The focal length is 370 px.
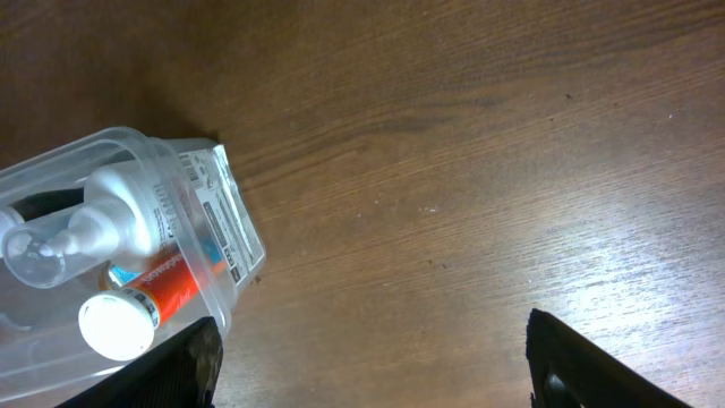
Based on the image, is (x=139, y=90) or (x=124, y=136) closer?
(x=124, y=136)

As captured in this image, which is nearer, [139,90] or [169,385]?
[169,385]

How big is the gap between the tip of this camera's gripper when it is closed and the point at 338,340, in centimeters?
23.6

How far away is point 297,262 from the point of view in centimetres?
30.2

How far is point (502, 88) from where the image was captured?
25.0cm

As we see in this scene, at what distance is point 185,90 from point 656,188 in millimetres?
349

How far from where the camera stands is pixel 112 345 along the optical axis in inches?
6.60

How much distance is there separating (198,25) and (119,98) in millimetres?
89

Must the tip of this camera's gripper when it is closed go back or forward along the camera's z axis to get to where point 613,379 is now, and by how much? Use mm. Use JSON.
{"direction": "back", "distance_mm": 33}

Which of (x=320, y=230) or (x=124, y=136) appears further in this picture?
(x=320, y=230)

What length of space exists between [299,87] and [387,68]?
0.065 m

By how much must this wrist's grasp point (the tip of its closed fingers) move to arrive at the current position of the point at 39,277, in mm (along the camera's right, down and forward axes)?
(-140, -2, 65)

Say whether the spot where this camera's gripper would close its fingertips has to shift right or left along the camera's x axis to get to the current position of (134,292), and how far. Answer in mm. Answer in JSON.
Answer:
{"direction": "left", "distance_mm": 103}

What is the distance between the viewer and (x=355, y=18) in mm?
252

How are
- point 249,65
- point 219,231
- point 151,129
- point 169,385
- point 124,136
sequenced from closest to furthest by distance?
point 169,385 → point 124,136 → point 219,231 → point 249,65 → point 151,129

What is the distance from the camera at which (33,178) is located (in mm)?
201

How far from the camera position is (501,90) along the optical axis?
0.250 m

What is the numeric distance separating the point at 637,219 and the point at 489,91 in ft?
0.459

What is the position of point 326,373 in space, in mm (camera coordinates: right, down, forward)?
(-29, 151, 325)

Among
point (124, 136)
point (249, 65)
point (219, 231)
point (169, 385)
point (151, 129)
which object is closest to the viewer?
point (169, 385)

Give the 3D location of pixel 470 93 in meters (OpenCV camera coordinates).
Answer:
(0.077, -0.075, 0.253)

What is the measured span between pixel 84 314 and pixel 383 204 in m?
0.190

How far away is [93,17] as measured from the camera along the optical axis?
0.903ft

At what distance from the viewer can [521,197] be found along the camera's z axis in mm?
266

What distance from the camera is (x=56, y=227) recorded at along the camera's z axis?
0.165 metres

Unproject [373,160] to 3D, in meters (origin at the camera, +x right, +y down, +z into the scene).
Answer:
(0.010, -0.031, 0.273)

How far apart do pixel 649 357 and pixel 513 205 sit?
0.537 feet
